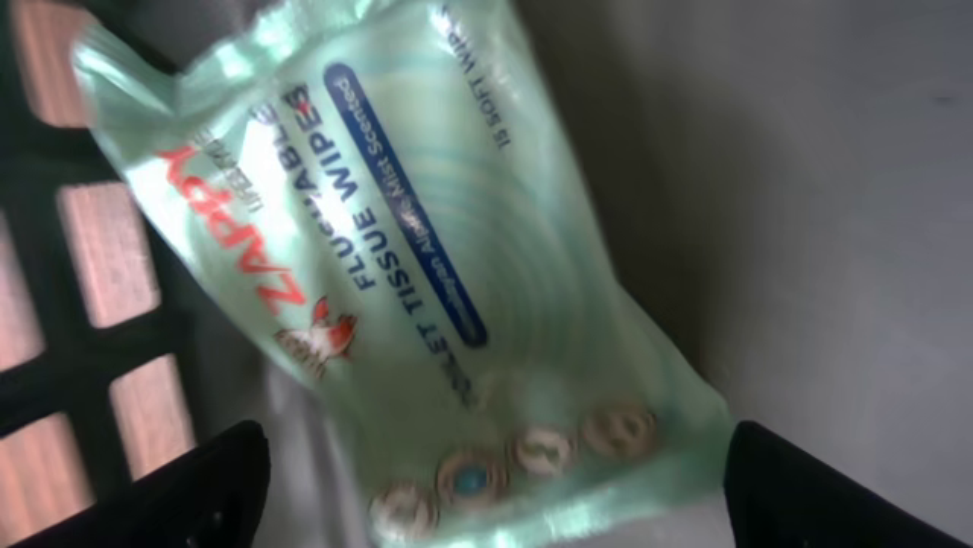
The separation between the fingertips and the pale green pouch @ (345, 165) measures 2 inches.
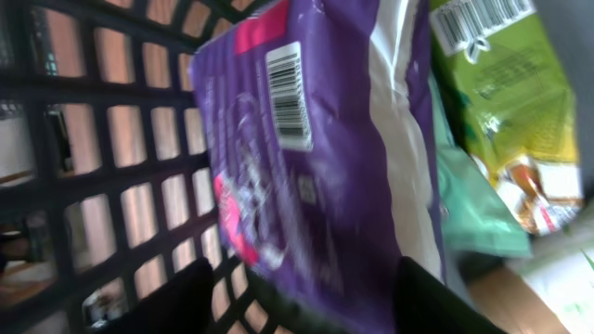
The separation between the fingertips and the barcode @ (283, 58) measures 3 inches.
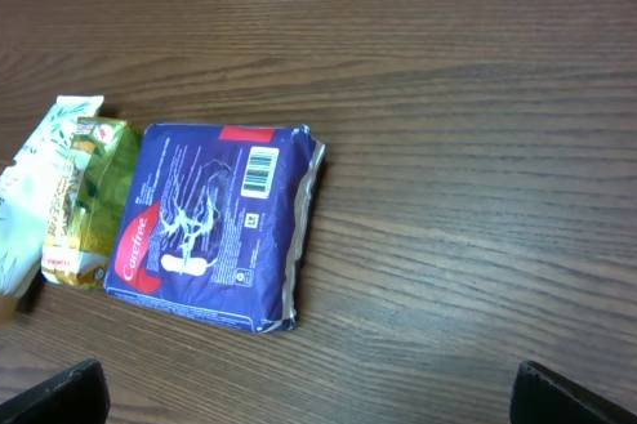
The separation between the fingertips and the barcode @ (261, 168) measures 7 inches.
